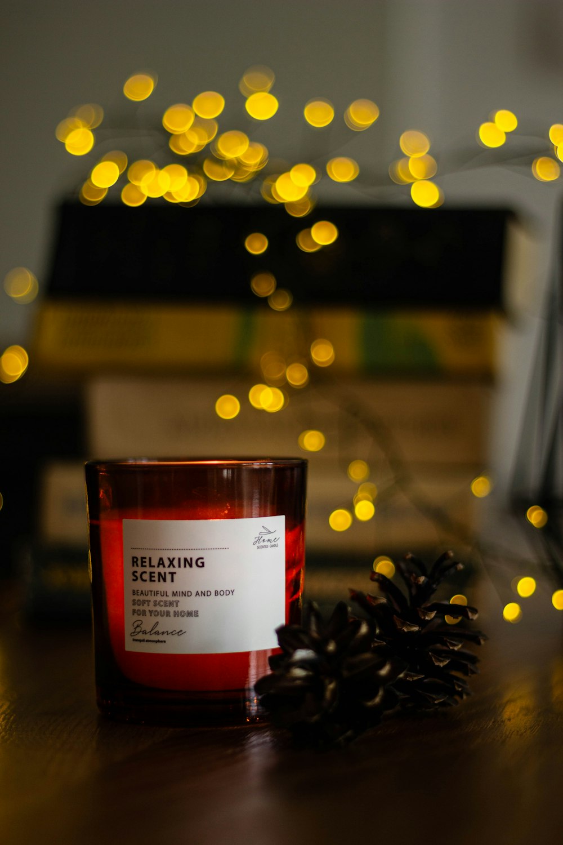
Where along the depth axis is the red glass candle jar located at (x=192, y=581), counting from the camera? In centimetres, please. 42.2 cm
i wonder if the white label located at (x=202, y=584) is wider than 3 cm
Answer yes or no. yes
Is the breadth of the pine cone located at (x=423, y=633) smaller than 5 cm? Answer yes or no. yes
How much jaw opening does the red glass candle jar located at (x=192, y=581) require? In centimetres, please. 7.3 cm
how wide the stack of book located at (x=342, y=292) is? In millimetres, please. 256 mm
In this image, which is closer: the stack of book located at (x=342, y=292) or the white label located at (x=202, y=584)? the white label
